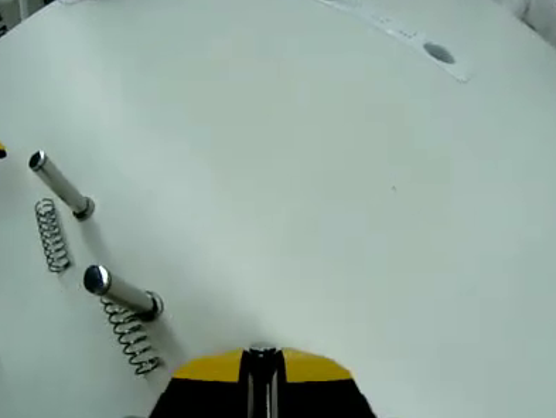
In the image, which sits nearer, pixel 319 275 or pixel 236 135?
pixel 319 275

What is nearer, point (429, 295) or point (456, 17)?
point (429, 295)

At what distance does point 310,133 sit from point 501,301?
176 millimetres

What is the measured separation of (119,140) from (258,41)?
0.532 ft

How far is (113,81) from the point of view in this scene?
0.754 ft

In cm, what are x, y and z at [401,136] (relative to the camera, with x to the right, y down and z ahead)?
(9.3, -5.4, 20.6)

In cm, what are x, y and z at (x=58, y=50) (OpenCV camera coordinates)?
(-28.5, -21.0, 27.2)

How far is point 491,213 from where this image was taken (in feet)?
0.590

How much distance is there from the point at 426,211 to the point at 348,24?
0.776ft

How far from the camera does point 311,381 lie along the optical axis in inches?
3.03

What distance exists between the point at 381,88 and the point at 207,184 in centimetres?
16.8

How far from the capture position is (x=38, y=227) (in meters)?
0.151

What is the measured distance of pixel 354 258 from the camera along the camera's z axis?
16.1 centimetres

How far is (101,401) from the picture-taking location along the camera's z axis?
11.5 centimetres

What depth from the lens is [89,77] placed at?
23.5cm

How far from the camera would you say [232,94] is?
21.9 centimetres

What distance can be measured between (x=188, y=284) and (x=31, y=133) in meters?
0.217

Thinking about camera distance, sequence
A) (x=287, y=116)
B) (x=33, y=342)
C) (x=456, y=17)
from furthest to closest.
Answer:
(x=456, y=17) → (x=287, y=116) → (x=33, y=342)

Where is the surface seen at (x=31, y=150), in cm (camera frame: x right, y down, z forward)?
(-21.4, -5.1, 19.1)

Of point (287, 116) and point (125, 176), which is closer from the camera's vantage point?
point (125, 176)

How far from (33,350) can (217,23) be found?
34.1cm

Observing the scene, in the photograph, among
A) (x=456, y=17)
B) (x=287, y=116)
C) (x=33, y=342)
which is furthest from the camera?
(x=456, y=17)

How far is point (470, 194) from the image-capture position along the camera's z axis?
186 millimetres
